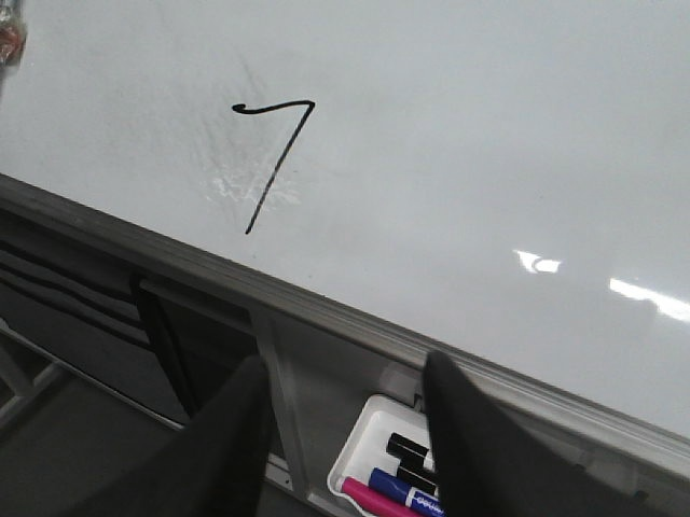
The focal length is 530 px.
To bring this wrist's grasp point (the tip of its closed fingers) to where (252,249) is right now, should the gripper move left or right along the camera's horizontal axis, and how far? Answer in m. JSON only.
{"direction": "left", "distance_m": 0.063}

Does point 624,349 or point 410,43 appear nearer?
point 624,349

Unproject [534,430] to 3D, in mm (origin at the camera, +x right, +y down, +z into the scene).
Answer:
(101, 100, 291)

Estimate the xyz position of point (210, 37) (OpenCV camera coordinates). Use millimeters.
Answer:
(-92, -139, 352)

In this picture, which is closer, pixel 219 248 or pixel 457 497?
pixel 457 497

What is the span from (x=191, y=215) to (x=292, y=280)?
8.9cm

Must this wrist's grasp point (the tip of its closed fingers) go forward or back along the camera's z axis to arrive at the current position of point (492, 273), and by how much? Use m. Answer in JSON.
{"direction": "forward", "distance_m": 0.165}

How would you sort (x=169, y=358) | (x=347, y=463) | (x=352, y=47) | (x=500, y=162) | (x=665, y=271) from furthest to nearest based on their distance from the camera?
(x=169, y=358) > (x=347, y=463) > (x=352, y=47) > (x=500, y=162) > (x=665, y=271)

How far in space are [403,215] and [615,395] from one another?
14.0cm

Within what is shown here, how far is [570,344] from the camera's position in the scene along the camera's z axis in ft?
0.878

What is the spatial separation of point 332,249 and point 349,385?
168 millimetres

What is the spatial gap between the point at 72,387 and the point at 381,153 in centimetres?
127.6

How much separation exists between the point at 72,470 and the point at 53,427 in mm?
135

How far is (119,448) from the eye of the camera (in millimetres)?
1180

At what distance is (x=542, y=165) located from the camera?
27.1 centimetres

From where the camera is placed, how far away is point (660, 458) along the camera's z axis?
25.1cm

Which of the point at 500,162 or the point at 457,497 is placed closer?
the point at 457,497

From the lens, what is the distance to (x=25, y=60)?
0.420 m

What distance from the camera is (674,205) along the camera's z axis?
0.814ft

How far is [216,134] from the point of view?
1.158 ft

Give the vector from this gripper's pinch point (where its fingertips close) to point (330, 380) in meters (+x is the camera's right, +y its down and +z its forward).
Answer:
(-0.017, 0.083, 0.335)

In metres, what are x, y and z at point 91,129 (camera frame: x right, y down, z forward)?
(-0.192, -0.088, 0.397)

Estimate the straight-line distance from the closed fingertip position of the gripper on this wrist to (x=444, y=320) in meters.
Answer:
0.184

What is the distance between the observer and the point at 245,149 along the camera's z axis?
0.344 metres

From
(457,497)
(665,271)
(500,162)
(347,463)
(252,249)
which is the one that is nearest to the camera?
(457,497)

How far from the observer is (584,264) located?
0.264 metres

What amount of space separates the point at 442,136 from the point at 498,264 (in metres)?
0.076
